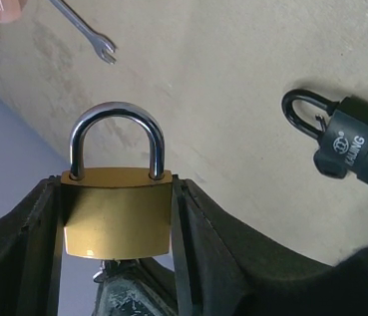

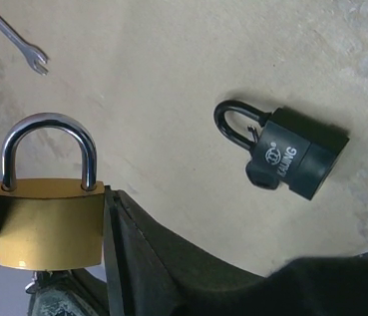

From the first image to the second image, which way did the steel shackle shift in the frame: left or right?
left
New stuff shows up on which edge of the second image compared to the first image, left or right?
right
